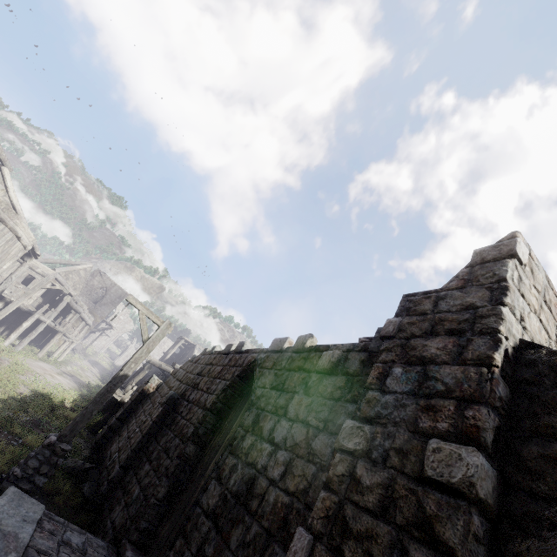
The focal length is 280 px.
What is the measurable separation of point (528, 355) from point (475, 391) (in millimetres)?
699

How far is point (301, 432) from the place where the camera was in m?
3.97

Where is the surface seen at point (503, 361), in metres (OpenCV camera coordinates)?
(2.01, 0.74, 2.48)

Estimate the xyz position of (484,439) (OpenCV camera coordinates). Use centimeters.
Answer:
(155, 122, 210)

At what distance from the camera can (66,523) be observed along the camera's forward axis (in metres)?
5.25

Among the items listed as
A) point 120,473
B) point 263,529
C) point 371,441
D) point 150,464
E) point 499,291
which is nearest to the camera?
point 371,441

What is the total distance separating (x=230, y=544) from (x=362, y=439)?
2.36 meters

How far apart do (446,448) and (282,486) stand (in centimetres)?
228

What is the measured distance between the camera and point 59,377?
68.0 feet

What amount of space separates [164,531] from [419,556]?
18.3 ft

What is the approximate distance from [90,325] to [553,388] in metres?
39.0

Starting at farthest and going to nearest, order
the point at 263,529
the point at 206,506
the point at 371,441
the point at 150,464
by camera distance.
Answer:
the point at 150,464
the point at 206,506
the point at 263,529
the point at 371,441

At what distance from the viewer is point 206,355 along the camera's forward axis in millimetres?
10422

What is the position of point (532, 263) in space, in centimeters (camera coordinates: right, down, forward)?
(304, -18, 334)

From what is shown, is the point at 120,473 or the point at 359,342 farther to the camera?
the point at 120,473

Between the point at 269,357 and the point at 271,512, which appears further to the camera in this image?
the point at 269,357

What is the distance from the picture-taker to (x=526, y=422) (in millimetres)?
2174

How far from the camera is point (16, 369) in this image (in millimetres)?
14180

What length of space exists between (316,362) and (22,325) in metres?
23.7

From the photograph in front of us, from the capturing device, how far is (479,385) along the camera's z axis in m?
2.37

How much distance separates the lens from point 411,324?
347 cm

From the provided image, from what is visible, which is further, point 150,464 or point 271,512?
point 150,464

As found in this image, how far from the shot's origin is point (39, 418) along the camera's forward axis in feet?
36.3
